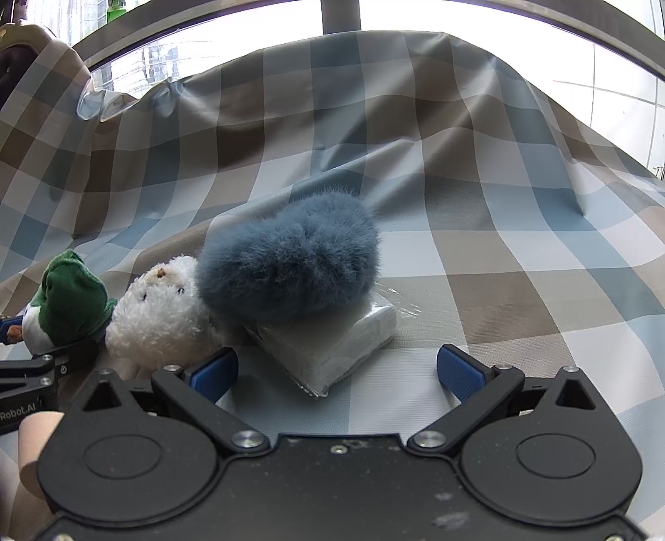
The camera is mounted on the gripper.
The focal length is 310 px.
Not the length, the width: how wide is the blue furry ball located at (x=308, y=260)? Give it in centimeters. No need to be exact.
About 5 centimeters.

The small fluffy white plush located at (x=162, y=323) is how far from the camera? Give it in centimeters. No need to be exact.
About 13 centimeters.

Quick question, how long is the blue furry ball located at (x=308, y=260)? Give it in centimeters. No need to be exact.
About 8 centimeters.

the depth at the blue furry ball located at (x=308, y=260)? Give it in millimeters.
About 121 millimeters.

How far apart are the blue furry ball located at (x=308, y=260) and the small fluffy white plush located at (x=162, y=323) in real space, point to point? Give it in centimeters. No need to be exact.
About 8 centimeters.

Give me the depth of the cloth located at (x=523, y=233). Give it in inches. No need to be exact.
About 9 inches.

